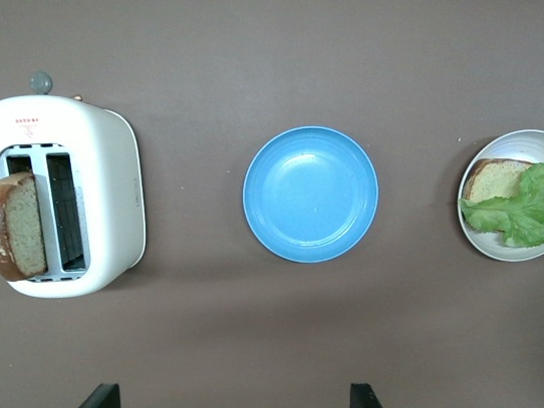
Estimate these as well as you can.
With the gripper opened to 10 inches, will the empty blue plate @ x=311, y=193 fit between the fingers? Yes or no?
Yes
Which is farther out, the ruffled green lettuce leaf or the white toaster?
The ruffled green lettuce leaf
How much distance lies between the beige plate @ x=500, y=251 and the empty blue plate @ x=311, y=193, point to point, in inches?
12.4 inches
